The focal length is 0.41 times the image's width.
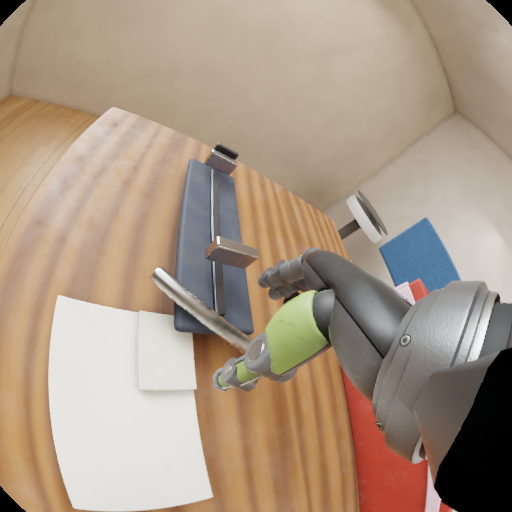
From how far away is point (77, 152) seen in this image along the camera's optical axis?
208mm

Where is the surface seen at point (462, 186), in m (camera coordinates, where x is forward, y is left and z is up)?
(1.249, -2.065, 0.695)

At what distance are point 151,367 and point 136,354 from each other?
0.79 inches

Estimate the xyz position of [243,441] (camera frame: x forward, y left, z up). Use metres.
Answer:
(0.176, 0.015, -0.219)

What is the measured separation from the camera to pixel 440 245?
891mm

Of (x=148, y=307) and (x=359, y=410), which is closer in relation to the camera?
(x=148, y=307)

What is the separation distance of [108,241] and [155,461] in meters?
0.242

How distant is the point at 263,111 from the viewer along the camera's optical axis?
1.457m

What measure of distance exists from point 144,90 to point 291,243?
5.567 ft

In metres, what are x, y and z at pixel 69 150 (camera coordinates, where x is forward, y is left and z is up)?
(0.198, 0.290, 0.164)

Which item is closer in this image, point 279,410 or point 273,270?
point 273,270

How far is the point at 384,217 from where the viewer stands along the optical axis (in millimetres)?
1971

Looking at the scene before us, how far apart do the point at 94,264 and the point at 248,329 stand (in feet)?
0.632

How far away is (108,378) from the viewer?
13.1 cm

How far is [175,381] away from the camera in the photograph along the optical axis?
0.166 m

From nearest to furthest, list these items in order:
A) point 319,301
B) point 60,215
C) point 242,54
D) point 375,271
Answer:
point 319,301, point 60,215, point 242,54, point 375,271

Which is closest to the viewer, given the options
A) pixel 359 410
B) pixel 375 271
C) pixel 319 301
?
pixel 319 301

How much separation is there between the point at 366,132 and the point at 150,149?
7.146 ft

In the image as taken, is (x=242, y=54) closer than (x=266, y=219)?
No

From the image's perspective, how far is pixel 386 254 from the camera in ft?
3.875

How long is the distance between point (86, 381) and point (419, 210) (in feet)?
8.079

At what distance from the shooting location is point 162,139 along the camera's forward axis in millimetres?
356

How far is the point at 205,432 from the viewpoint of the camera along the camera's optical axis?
16.0 centimetres
